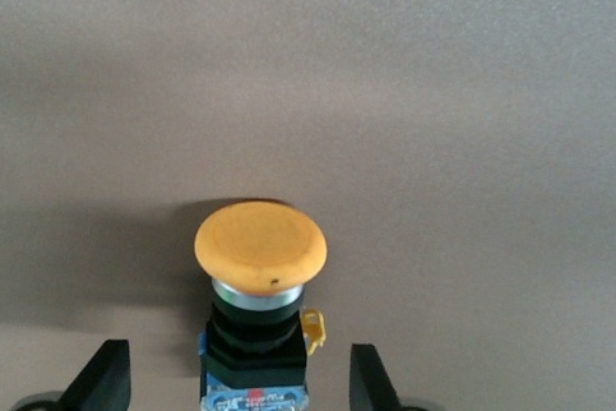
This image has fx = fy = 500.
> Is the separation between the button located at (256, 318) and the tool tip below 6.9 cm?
yes
